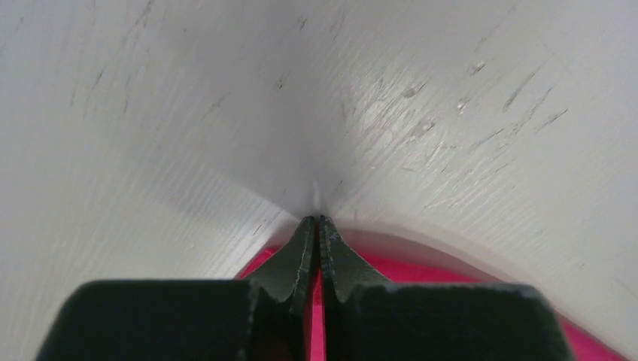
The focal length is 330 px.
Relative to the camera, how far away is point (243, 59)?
12.2 centimetres

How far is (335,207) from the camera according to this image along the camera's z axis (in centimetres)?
15.9

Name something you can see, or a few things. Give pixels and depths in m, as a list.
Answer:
- magenta cloth [415,273]: 0.177 m

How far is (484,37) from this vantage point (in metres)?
0.120

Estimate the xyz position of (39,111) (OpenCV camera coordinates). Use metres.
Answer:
(-0.113, -0.028, 0.129)

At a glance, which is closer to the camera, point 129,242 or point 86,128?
point 86,128

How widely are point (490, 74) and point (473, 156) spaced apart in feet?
0.119

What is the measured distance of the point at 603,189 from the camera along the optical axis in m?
0.158

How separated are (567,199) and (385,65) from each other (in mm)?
117

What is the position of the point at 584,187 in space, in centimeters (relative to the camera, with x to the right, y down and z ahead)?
(12.7, 0.3, 15.7)

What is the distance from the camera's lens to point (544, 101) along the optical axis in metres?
0.134

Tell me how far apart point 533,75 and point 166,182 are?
160 mm

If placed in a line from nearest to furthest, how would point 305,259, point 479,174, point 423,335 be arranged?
point 423,335
point 305,259
point 479,174

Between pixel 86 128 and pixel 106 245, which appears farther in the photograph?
pixel 106 245

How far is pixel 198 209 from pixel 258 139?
0.048 metres

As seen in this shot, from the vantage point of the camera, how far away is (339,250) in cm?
10.1

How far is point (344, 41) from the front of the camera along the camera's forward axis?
0.392 feet

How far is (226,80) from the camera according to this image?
126 mm
